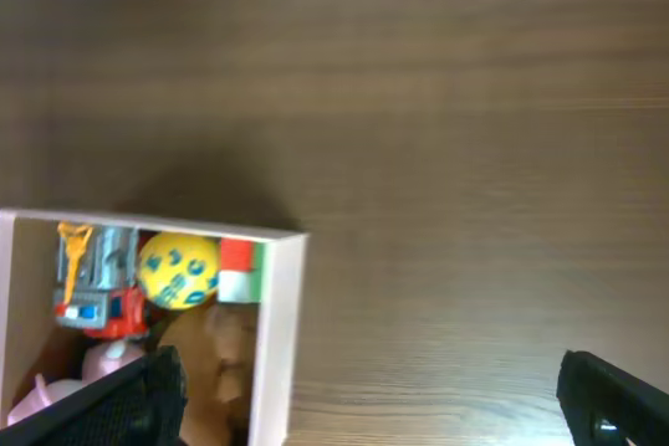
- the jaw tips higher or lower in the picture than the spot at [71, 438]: Higher
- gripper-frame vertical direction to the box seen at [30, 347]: Down
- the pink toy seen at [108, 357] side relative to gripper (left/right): Left
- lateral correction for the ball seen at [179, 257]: Left
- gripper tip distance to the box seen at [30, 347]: 0.33 metres
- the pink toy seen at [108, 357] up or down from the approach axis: Down
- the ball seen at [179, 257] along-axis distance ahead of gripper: 0.18 metres
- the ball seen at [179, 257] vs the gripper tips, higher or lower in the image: Higher
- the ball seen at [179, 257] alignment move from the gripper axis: 0.15 metres to the left, then 0.08 metres down
